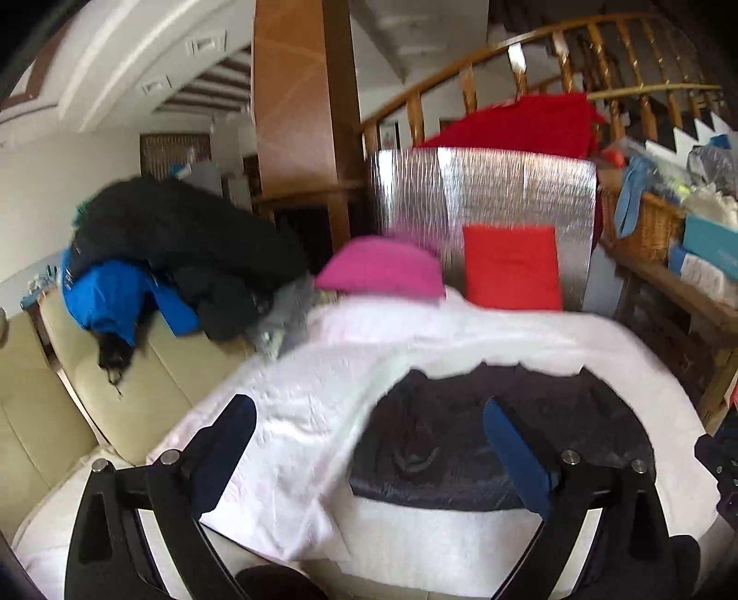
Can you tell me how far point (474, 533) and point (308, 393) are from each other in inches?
17.57

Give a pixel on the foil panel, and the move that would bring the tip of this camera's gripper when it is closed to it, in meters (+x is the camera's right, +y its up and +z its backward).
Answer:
(485, 194), offset (0.481, 0.540, -0.885)

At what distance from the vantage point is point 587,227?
2.884 feet

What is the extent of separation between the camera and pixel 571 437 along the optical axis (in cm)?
36.5

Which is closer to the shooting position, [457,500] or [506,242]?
[457,500]

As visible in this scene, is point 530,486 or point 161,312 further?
point 161,312

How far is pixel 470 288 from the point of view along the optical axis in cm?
100.2

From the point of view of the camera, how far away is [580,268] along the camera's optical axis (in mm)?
971

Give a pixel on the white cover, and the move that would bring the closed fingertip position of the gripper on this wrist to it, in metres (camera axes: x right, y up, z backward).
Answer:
(323,393), offset (-0.097, -0.131, -0.473)

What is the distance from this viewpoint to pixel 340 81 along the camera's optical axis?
88.6 centimetres

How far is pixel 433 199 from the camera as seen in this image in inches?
43.16

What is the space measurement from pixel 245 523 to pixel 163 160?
474.2 cm

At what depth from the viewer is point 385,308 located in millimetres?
852

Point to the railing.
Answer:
(519,60)

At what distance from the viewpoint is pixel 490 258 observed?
3.305 ft

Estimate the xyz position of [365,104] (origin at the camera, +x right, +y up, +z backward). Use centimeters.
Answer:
(-3.9, 340.3, -358.4)

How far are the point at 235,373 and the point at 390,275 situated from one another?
519 mm

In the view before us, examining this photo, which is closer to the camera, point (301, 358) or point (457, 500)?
point (457, 500)

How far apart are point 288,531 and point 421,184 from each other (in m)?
1.209

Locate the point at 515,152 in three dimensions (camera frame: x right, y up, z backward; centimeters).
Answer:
(59.1, 66.3, -88.1)
